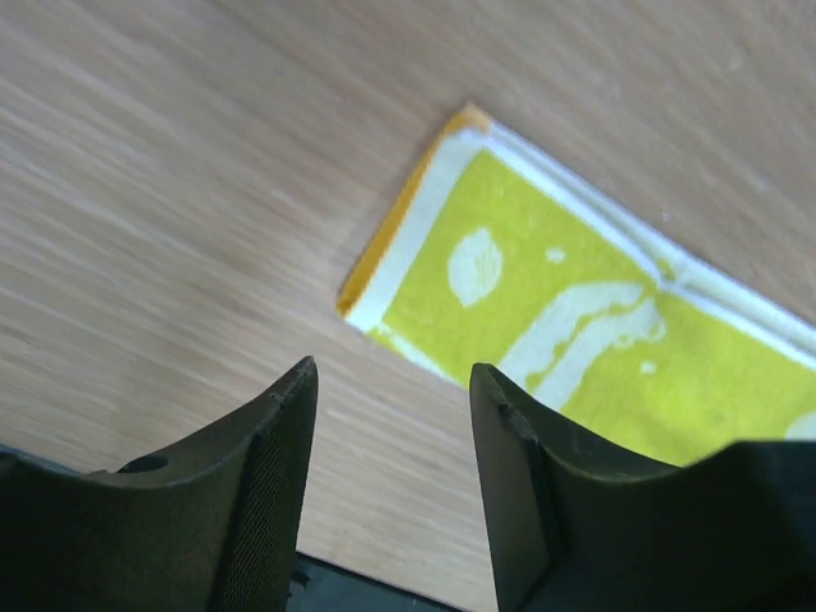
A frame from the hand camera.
Estimate how far from the lens the lime-green towel @ (500,262) is.
roughly 257 millimeters
Side of the lime-green towel @ (500,262) with respect to the end effector: left or right?
right
